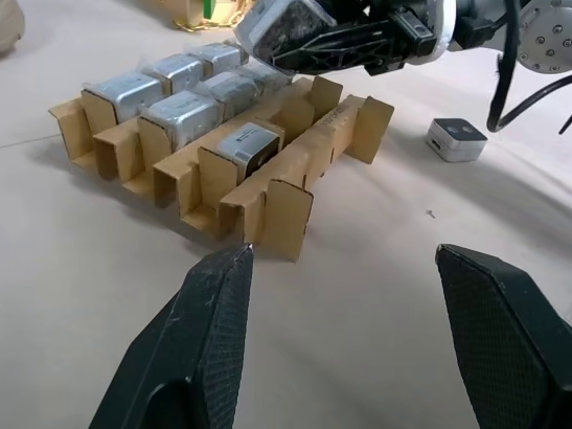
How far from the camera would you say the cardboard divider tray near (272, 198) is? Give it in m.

0.221 m

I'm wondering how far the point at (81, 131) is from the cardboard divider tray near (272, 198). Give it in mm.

128 mm

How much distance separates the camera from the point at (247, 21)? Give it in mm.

228 mm

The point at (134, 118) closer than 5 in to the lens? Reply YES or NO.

NO

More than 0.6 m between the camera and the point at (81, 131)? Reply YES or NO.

NO

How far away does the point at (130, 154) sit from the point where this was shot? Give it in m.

0.242 m

